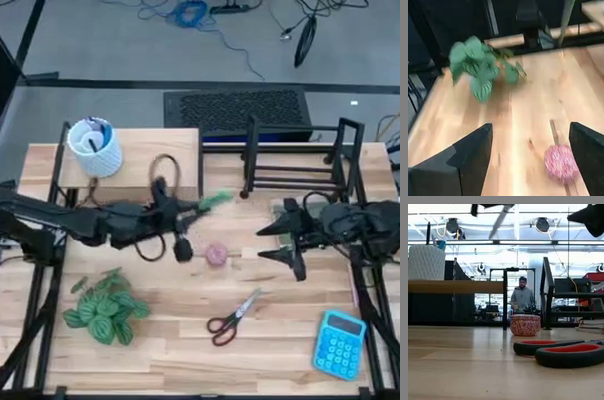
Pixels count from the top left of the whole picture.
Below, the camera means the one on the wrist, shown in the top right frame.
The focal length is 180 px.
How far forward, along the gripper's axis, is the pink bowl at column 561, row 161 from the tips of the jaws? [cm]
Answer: Approx. 14.7 centimetres.
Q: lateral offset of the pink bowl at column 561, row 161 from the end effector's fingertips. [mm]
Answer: About 69 millimetres to the right, I think.
